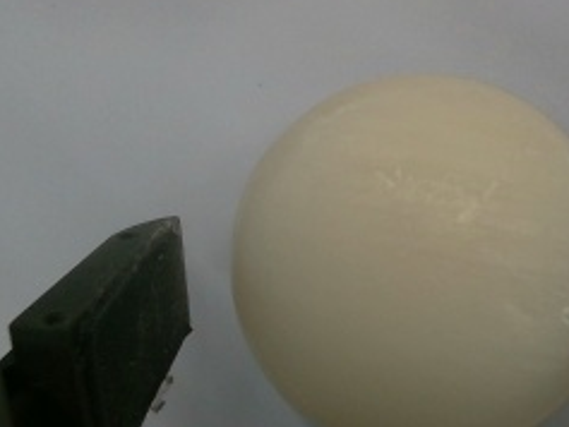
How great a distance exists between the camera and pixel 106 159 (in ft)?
0.438

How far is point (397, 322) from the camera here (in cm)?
8.2

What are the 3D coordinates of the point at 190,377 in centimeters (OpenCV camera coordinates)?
(-2.0, 3.7, 11.8)

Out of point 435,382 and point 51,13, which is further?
point 51,13

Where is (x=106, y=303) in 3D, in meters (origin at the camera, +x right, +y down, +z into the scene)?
(-0.023, 0.012, 0.073)

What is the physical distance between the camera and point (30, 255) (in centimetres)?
13.3

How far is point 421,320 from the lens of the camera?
0.254 ft

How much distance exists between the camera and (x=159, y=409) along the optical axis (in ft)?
0.386

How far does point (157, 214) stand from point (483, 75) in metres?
0.083

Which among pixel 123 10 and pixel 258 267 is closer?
pixel 258 267

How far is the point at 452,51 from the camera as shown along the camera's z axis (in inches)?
4.71

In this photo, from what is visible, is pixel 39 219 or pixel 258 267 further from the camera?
pixel 39 219

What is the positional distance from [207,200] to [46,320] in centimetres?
6.1

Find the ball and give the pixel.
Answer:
[423, 267]

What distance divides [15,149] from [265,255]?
0.084 meters

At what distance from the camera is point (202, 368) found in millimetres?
118

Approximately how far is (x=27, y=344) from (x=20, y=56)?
10.4 centimetres

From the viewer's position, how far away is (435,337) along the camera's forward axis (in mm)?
81
